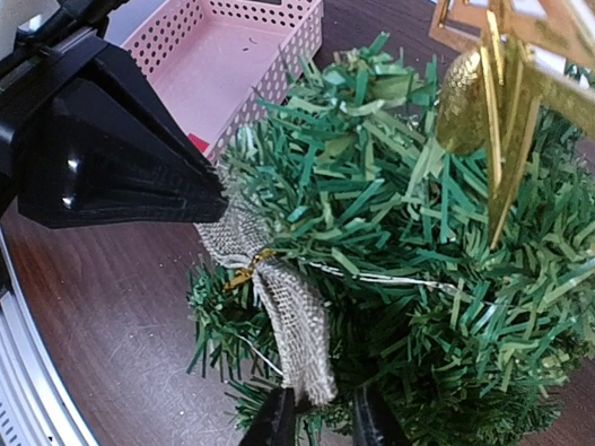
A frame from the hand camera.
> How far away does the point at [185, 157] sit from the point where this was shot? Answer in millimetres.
143
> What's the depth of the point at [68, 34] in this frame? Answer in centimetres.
12.1
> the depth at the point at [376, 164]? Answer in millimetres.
91
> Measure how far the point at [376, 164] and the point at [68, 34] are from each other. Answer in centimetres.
13.0
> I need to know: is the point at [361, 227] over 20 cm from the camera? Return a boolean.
false
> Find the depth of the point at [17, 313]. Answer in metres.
0.372
